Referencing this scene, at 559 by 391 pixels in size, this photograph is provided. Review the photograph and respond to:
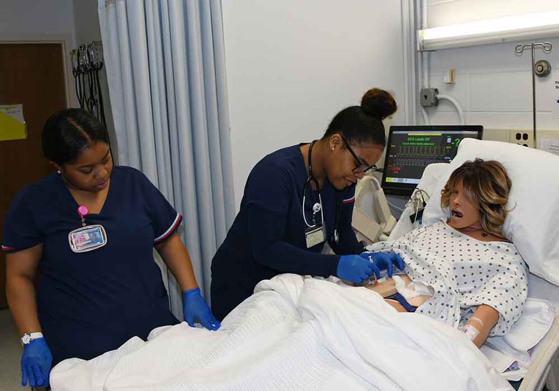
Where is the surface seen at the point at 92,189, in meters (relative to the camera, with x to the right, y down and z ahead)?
(-0.55, -0.02, 1.67)

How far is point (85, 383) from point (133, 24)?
1.52 meters

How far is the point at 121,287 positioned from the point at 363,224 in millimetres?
1322

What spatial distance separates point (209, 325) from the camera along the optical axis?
181 cm

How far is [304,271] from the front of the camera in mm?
1736

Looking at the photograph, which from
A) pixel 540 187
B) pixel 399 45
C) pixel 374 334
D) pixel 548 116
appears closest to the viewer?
pixel 374 334

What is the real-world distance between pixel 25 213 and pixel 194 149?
3.46 feet

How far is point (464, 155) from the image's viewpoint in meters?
2.36

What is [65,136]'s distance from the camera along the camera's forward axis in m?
1.56

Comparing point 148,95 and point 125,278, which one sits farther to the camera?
point 148,95

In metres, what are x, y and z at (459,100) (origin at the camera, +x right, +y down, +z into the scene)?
(1.05, -0.55, 3.29)

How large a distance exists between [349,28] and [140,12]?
4.40 ft

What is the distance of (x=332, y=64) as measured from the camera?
3.18 meters

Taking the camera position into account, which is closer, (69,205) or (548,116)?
(69,205)

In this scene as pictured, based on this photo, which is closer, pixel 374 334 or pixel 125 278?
pixel 374 334

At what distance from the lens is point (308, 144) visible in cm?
191

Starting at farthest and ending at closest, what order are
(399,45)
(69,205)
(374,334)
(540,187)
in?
(399,45), (540,187), (69,205), (374,334)

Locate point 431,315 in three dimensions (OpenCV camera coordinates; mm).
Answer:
(481, 379, 1787)

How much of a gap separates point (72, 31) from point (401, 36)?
8.02 feet

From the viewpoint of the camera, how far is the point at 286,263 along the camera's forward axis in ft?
5.65

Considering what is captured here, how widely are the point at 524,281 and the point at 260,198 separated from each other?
95cm

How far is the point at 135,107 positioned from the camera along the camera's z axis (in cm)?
242

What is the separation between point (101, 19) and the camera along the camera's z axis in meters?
2.34
